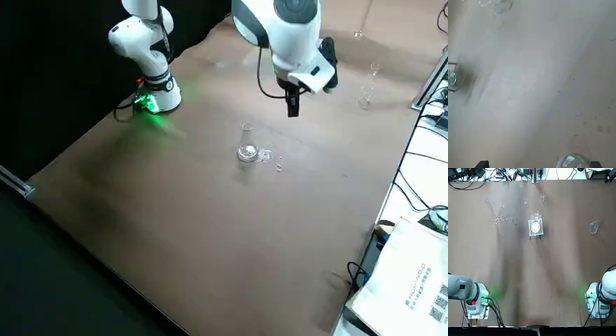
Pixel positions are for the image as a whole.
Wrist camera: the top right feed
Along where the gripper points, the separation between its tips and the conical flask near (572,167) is 306 mm.
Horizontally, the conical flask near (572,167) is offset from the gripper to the right.
